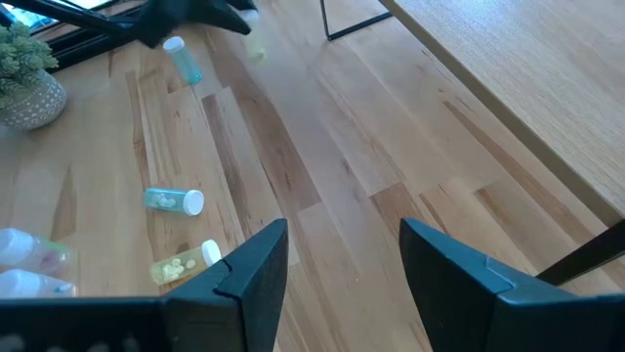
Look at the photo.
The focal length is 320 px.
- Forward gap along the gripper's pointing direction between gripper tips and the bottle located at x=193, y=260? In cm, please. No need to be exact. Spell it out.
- sixteen centimetres
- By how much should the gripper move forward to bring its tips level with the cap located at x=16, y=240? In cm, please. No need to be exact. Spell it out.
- sixteen centimetres
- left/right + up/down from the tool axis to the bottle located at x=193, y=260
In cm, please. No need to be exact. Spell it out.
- left thirteen centimetres, down thirteen centimetres
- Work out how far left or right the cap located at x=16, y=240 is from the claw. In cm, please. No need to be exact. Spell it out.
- left thirty centimetres
